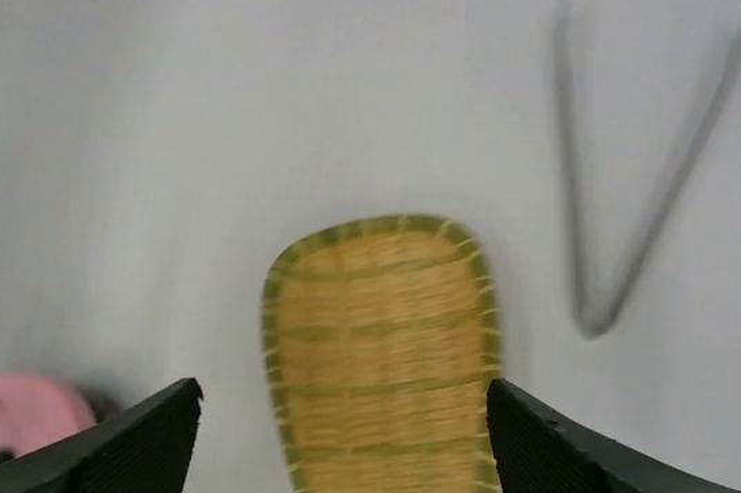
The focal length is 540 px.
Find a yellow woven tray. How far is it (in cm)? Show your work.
Pixel: (382, 313)
Endpoints: (269, 380), (500, 357)
Size in the image = sqrt((500 - 269)^2 + (380 - 357)^2) = 232 px
Real size: about 16.1 cm
Depth = focal length * real size / size in the image = 540 * 16.1 / 232 = 37.5 cm
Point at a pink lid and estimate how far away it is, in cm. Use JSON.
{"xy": [37, 412], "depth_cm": 37.3}
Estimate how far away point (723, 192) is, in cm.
38.3
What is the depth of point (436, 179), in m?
0.431
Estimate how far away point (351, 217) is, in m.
0.439
